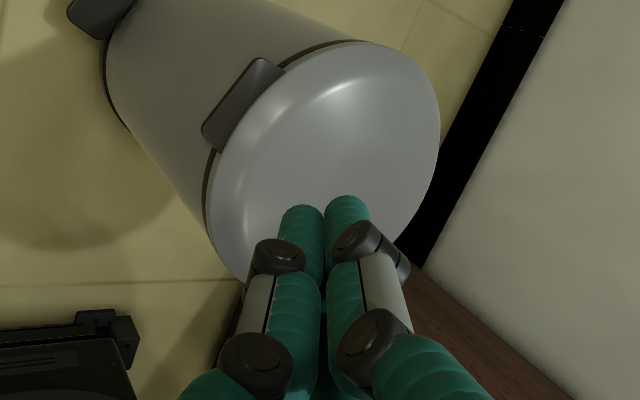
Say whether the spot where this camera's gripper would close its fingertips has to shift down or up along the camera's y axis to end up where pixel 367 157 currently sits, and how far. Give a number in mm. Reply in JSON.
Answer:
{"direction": "up", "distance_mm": 50}

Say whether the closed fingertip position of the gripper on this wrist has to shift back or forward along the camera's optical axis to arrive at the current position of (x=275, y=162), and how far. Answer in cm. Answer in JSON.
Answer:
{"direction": "forward", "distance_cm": 20.1}

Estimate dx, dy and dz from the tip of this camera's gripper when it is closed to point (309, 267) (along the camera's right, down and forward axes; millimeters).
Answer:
(-6, 4, -28)

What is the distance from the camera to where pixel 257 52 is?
0.398 metres

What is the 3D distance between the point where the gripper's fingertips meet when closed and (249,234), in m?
0.233

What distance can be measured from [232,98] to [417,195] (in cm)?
22.3

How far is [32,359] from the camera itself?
2.131 ft

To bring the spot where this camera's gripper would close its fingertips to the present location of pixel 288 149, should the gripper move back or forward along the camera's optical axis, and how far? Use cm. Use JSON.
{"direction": "forward", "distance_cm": 20.1}

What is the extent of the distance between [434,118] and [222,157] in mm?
204

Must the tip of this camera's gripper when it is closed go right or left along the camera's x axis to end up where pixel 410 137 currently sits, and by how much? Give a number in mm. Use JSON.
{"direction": "right", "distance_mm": 77}

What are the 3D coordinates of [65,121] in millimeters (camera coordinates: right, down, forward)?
(-328, -101, 631)

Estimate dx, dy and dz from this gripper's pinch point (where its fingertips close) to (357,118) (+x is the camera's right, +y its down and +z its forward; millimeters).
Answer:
(27, -79, 219)

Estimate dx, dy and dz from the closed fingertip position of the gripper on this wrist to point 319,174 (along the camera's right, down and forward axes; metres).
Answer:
(-0.003, -0.035, 0.220)

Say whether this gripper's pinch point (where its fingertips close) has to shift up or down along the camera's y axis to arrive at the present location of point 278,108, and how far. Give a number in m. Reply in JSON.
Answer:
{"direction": "up", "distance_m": 0.081}

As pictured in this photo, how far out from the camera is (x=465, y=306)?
103.3cm

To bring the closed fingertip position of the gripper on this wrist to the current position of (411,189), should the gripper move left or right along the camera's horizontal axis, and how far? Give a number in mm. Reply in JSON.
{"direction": "right", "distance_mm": 85}

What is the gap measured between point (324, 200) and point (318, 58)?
11.2 centimetres

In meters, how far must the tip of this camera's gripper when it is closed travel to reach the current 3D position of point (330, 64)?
0.232

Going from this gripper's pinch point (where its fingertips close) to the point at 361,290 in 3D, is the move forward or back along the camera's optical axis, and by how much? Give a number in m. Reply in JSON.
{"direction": "back", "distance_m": 0.053}

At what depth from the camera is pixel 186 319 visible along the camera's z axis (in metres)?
0.925
